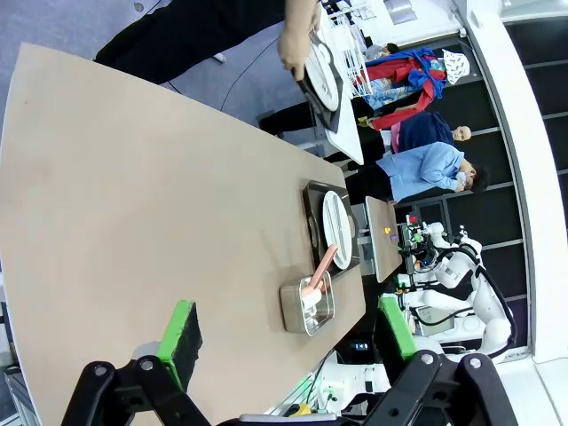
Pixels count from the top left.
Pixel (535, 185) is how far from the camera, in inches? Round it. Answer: 126 in
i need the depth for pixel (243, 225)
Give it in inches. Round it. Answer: 24 in
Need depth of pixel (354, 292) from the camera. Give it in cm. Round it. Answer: 114 cm
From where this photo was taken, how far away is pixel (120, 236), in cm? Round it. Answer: 37 cm
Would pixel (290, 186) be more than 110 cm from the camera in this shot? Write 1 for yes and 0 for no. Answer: 0
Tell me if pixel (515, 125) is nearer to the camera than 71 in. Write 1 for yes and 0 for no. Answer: 0
